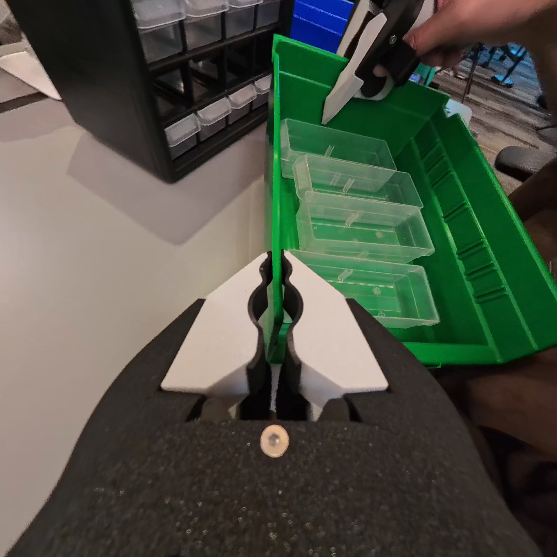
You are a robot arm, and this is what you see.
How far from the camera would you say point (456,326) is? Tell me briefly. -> The image puts point (456,326) at a depth of 217 mm.
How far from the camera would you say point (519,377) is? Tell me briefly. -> The image puts point (519,377) at a depth of 214 mm.
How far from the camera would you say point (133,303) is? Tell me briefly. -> The image puts point (133,303) at a depth of 218 mm.
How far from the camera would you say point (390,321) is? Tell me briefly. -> The image puts point (390,321) at a depth of 200 mm.
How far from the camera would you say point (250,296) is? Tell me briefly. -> The image puts point (250,296) at a depth of 97 mm.
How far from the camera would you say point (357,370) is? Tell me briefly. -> The image puts point (357,370) at a depth of 68 mm.
